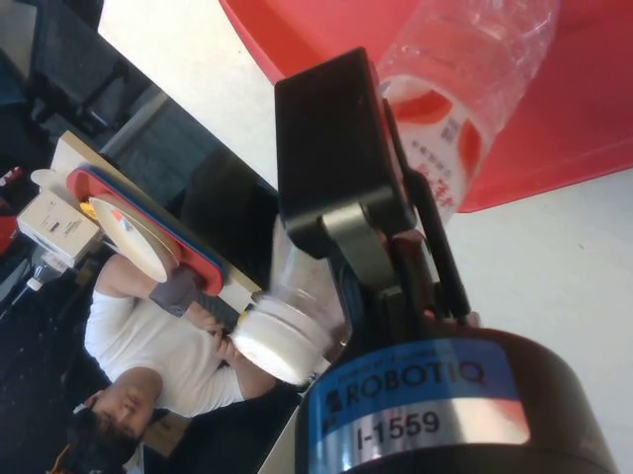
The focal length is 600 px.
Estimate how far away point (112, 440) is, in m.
1.780
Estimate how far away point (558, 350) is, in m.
0.598
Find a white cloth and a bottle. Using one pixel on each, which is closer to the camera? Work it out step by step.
White cloth: pixel (131, 333), depth ≈ 184.7 cm
Bottle: pixel (436, 98), depth ≈ 20.4 cm
Depths: 20.4 < 184.7
Closer to the camera: bottle
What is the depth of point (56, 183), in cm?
134.5
